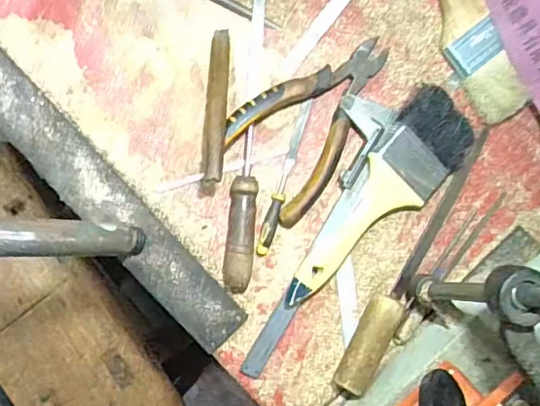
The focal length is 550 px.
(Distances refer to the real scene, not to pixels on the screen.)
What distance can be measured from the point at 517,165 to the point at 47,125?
14.55 inches

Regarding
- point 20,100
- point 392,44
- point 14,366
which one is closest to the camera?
point 20,100

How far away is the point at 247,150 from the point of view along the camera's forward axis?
1.385ft

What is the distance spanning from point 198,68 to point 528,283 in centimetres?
27.1

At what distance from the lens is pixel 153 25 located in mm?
415

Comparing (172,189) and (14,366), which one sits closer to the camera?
(172,189)

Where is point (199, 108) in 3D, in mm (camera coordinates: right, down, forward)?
(-53, -72, 416)

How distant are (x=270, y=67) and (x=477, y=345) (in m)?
0.26

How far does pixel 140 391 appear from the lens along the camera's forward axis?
2.012ft

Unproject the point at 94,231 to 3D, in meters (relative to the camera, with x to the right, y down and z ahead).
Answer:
(-0.113, 0.018, 0.352)

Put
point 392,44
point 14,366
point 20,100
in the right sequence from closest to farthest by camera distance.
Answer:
point 20,100, point 392,44, point 14,366

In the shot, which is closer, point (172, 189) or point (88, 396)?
point (172, 189)

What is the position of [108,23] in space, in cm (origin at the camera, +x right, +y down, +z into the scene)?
(-12.1, -13.5, 41.0)

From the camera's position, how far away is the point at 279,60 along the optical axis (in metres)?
0.42

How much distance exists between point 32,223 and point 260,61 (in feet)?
0.68

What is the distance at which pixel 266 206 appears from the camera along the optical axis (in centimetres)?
41.8

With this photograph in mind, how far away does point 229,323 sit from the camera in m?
0.41

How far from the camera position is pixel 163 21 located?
1.363ft

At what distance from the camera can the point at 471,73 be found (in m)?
0.43

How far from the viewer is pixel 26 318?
602mm

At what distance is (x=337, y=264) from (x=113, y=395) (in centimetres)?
34.6

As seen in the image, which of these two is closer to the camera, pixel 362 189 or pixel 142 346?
pixel 362 189

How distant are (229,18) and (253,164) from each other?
0.11m
